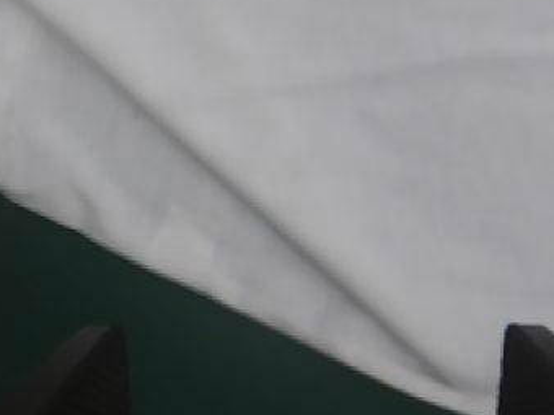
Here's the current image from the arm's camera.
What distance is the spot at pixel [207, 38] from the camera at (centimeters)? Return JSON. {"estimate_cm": 26.7}
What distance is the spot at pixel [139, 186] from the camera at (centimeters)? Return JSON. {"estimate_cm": 27.8}
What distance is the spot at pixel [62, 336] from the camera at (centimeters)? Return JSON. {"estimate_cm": 28.7}
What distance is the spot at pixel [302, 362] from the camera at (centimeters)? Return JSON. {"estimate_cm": 27.5}
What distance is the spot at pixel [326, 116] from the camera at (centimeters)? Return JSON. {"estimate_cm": 26.3}
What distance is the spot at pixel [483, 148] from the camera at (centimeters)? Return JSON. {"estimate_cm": 26.0}
